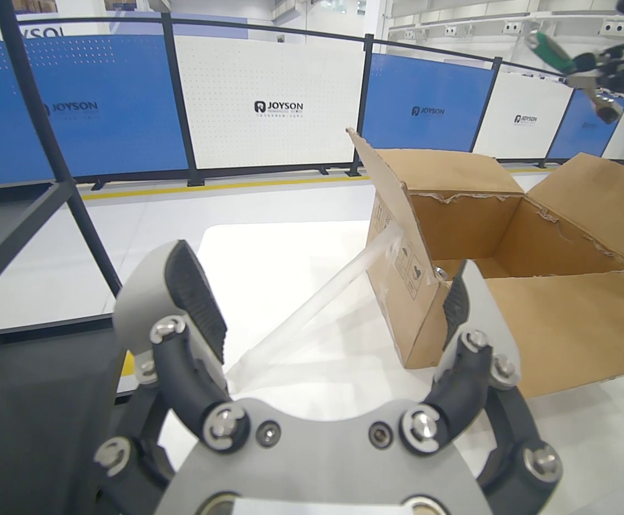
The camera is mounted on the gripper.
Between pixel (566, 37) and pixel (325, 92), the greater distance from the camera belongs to pixel (566, 37).
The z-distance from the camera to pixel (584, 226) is 0.38m.
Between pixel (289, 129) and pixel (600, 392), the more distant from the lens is pixel (289, 129).
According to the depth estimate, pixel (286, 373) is 0.36m from the camera.
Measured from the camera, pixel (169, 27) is 1.66m away.
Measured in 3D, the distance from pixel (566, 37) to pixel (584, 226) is 6.76m.
